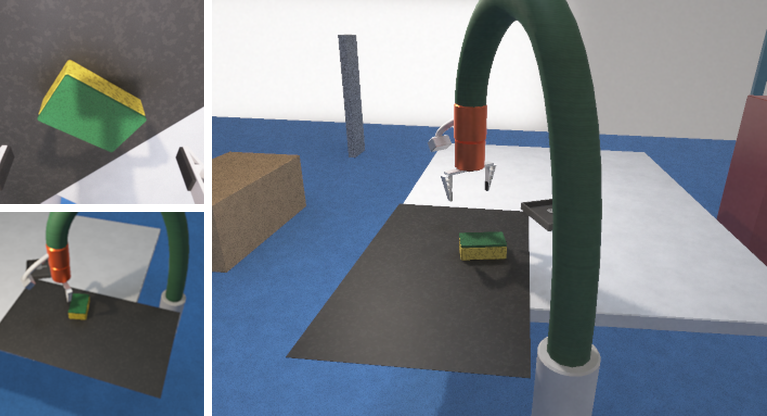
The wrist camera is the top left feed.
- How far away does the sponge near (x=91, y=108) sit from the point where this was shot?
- 20.8 cm
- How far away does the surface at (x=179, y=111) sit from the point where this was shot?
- 26.1 cm
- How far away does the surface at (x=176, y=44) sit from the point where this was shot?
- 20.9 cm
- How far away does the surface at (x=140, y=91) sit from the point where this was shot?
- 24.1 cm
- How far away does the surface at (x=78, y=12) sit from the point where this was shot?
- 18.7 cm
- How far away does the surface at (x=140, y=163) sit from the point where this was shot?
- 32.2 cm
